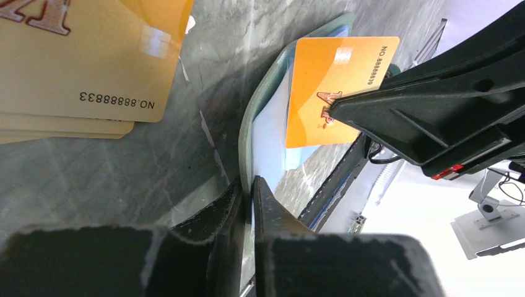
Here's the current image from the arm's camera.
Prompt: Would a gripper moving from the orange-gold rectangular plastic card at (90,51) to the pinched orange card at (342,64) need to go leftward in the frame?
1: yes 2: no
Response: 2: no

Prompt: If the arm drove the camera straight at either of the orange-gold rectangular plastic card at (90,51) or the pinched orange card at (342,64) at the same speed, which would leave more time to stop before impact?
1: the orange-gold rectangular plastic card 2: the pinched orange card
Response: 2: the pinched orange card

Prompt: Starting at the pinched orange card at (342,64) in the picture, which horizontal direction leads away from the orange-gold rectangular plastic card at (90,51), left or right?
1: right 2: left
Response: 1: right

